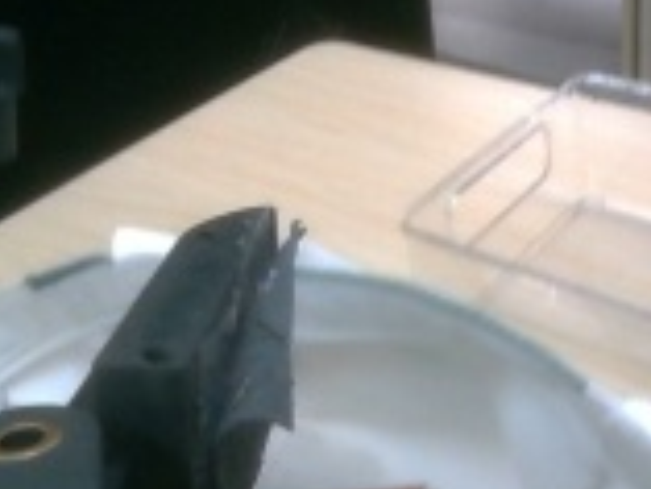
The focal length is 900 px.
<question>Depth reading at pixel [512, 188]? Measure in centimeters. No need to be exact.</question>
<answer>52</answer>
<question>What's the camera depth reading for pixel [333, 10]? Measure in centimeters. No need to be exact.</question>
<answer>162</answer>
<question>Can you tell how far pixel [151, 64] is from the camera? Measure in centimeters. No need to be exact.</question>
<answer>148</answer>
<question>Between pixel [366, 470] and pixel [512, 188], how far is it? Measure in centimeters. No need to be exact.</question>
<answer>28</answer>
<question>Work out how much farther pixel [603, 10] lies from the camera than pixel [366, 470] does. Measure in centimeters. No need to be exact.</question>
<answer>181</answer>
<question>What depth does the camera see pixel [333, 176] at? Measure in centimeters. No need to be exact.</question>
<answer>56</answer>
